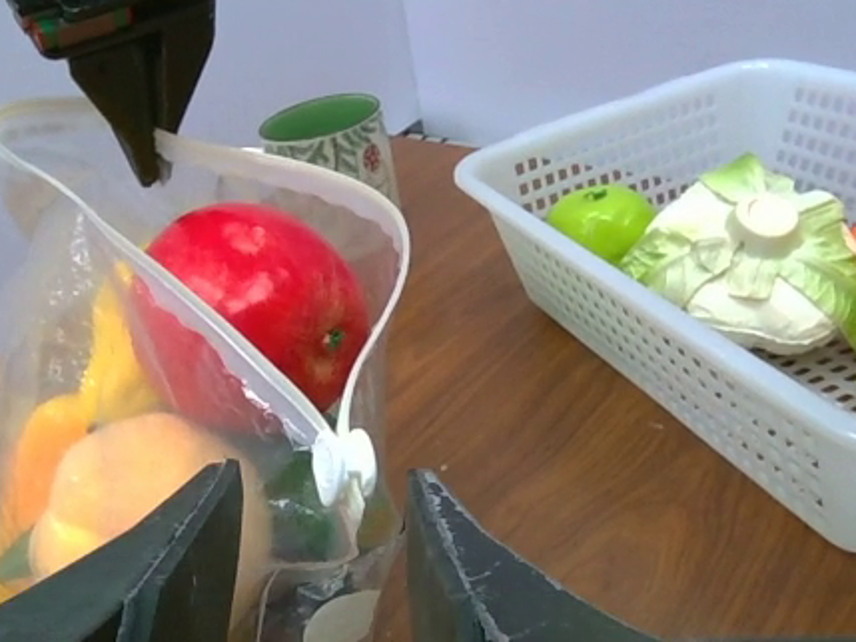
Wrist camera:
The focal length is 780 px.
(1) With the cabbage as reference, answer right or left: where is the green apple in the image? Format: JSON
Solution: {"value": "left"}
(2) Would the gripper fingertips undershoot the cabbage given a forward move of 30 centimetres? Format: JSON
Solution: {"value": false}
